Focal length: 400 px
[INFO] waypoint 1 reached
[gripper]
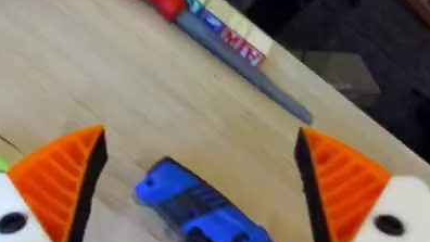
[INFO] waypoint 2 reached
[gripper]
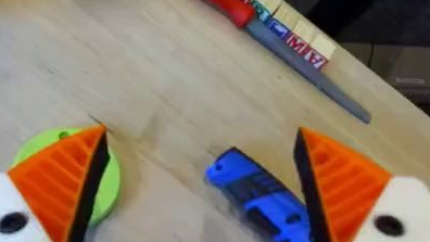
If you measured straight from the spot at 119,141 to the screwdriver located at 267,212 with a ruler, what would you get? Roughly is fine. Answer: roughly 6 inches
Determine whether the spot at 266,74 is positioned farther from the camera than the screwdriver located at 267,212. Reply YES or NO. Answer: YES
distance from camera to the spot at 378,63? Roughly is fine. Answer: roughly 76 inches
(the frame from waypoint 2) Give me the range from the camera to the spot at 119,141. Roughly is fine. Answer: roughly 15 inches
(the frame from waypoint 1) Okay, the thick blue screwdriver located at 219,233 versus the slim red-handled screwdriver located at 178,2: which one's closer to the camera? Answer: the thick blue screwdriver
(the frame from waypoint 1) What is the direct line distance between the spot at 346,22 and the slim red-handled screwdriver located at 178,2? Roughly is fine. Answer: roughly 94 inches
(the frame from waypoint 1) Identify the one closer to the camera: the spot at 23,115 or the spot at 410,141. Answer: the spot at 23,115
